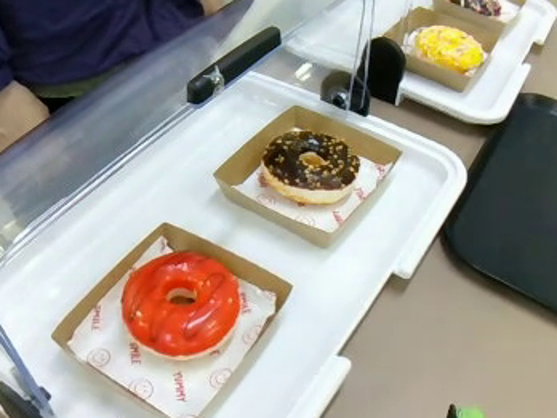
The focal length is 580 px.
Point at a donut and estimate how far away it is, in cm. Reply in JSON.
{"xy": [181, 298], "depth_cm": 44.5}
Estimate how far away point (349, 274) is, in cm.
49.6
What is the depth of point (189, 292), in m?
0.444
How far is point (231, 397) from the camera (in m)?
0.422
